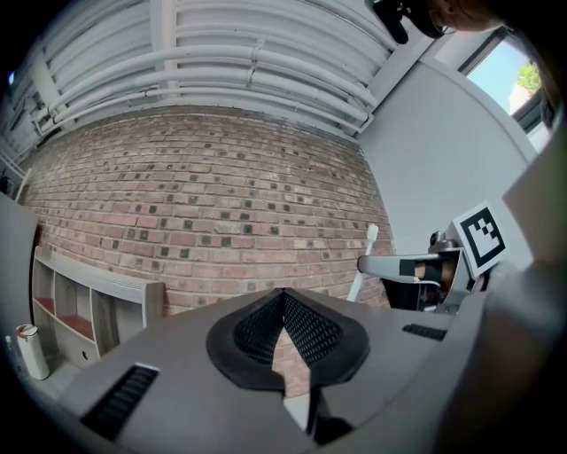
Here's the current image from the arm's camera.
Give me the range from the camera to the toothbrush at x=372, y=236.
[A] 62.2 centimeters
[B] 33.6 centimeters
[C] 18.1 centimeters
C
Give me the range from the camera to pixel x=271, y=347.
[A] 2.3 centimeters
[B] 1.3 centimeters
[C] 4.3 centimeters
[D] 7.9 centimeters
D
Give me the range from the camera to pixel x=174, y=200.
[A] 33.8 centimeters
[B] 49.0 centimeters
B
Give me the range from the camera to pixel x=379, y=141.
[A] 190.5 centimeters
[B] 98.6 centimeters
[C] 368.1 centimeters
B
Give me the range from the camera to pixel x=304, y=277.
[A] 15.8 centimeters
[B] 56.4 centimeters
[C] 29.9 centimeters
B
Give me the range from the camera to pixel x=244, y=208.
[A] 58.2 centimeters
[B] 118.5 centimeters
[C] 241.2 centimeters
A
